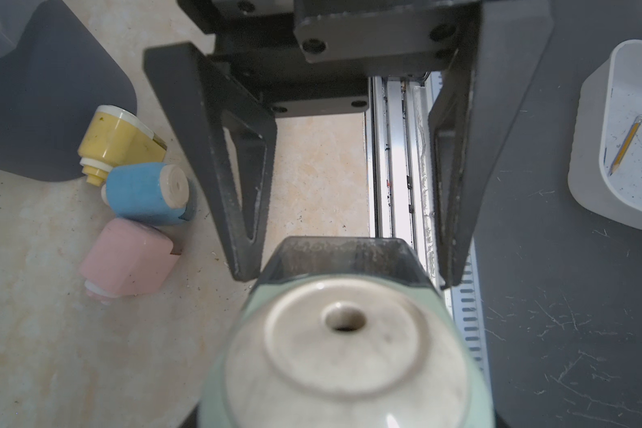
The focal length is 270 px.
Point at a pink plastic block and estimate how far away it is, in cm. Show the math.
Location: (127, 264)
Edges: (94, 244), (160, 286)
Span in the image = √((160 - 94)² + (286 - 244)²) = 78 px
Physical span ≈ 8.2 cm
Depth = focal length × physical span / span in the image = 270 × 8.2 / 78 = 28.4 cm
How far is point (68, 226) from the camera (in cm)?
35.7
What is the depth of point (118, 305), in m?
0.34
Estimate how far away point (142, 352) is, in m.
0.33
